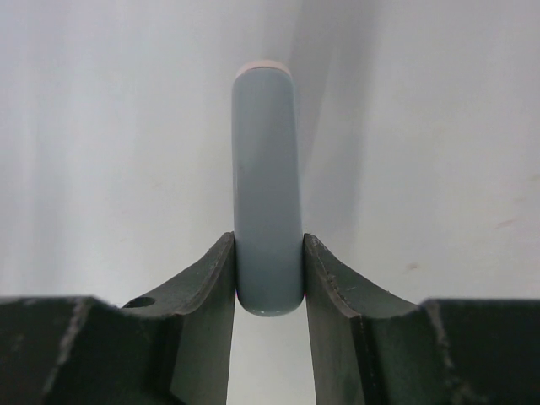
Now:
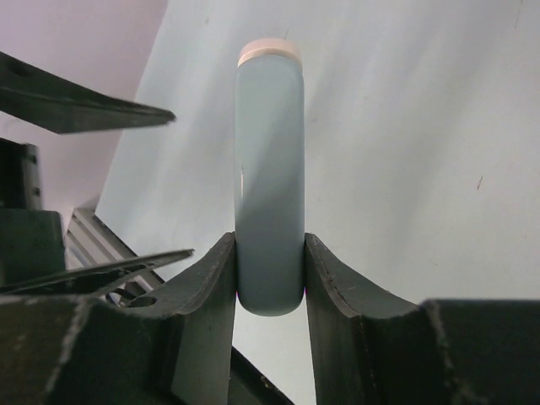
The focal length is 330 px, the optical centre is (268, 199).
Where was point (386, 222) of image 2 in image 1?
hidden
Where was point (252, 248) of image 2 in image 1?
moved
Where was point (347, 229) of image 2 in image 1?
hidden
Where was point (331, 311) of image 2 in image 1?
on the gripper
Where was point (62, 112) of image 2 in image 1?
out of view
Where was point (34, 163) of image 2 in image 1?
out of view
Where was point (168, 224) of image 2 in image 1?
hidden
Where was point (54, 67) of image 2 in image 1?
out of view
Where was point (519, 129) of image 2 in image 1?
hidden
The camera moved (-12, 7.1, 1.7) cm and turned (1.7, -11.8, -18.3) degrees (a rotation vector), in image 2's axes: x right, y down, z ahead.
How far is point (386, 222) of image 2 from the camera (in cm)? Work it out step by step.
In image 1: hidden, so can't triangulate
Depth ≈ 26.8 cm
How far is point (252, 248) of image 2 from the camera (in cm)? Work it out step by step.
In image 1: it moved, so can't triangulate
Depth ≈ 13.0 cm
